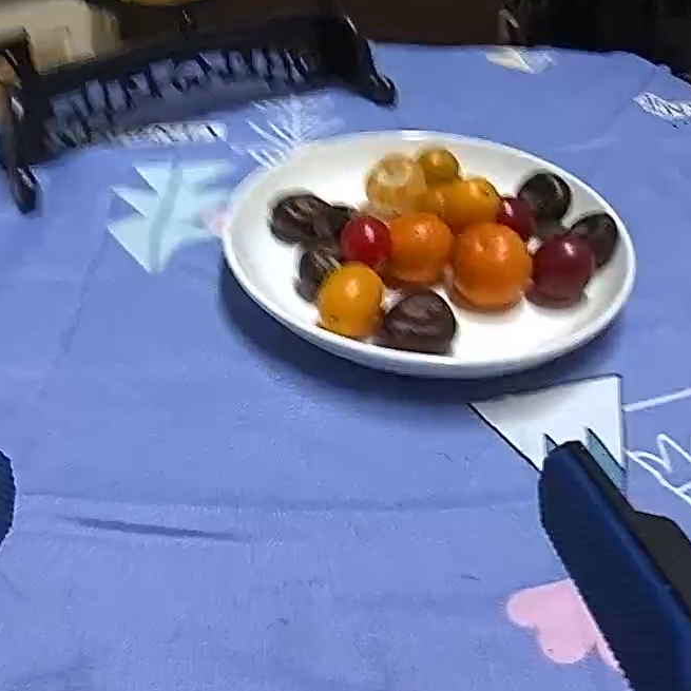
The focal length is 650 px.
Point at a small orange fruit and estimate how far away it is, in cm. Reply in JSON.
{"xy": [492, 258], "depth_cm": 34.4}
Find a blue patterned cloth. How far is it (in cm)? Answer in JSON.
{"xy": [274, 668], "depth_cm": 20.5}
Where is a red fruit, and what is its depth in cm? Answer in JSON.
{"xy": [561, 264], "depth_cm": 34.4}
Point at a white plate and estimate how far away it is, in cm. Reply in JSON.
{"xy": [310, 164], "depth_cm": 47.3}
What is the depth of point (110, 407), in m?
0.322
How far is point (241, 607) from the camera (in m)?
0.228
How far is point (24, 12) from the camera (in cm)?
125.5
